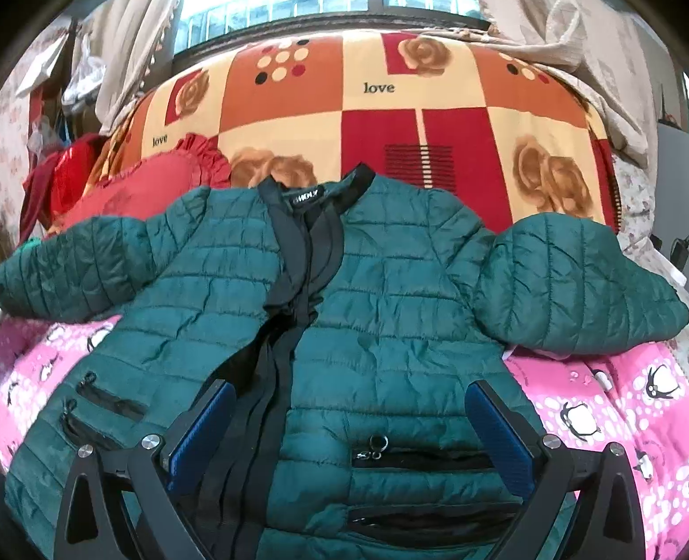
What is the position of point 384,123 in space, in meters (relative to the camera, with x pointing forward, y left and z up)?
(0.411, -0.067, 0.269)

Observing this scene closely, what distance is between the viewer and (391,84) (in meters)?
0.402

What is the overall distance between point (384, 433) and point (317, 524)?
0.075m

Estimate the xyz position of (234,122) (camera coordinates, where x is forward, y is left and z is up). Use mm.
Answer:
(456, 220, 324)

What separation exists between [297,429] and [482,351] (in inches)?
7.42

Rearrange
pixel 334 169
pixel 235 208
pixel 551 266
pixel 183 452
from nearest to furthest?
pixel 183 452
pixel 551 266
pixel 235 208
pixel 334 169

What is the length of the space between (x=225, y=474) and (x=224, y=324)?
0.532 ft

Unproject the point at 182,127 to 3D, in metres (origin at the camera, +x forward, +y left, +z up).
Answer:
(0.482, 0.372, 0.363)

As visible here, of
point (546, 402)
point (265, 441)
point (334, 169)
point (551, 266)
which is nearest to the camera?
point (265, 441)

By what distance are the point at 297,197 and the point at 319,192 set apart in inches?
1.27

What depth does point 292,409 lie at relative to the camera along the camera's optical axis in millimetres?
169

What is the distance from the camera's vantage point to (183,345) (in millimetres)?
219

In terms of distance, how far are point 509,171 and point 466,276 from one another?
24.4 cm

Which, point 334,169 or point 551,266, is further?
point 334,169

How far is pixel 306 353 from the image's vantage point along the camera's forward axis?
221 millimetres

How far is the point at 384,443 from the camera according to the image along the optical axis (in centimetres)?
14.7

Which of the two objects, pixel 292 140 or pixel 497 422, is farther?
pixel 292 140

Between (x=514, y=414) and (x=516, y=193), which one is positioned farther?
(x=516, y=193)

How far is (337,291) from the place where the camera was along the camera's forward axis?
29.2cm

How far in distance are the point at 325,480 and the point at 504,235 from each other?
336 millimetres

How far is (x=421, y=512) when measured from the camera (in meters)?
0.103

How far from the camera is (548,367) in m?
0.242

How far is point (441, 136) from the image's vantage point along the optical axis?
0.395 m
